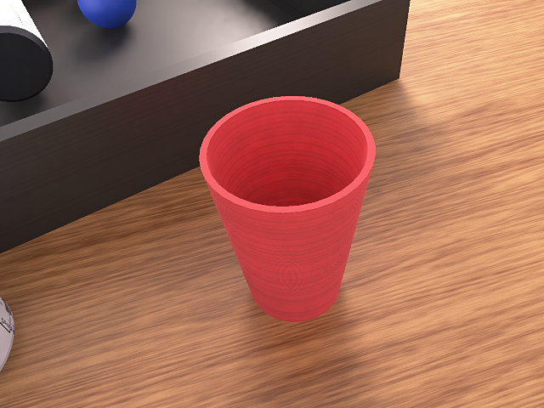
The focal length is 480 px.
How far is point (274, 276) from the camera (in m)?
0.22
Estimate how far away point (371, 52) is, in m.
0.37
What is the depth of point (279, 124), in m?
0.23
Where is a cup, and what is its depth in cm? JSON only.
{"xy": [290, 172], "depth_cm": 25.2}
